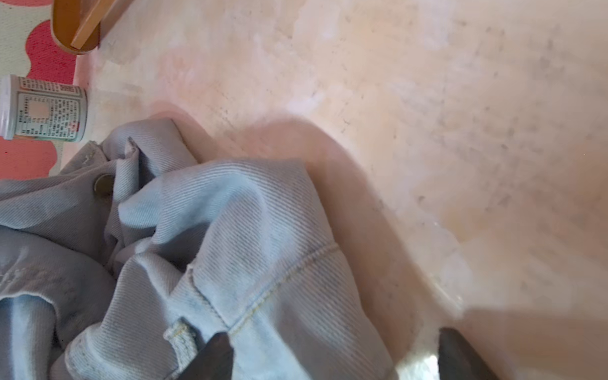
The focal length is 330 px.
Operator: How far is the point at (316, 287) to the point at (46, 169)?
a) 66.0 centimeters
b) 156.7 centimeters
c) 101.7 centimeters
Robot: a)
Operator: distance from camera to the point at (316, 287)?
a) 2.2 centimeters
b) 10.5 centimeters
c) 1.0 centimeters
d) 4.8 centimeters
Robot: b)
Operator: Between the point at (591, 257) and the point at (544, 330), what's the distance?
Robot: 2.0 centimeters.
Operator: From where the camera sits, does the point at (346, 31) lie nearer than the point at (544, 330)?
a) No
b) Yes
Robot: a)
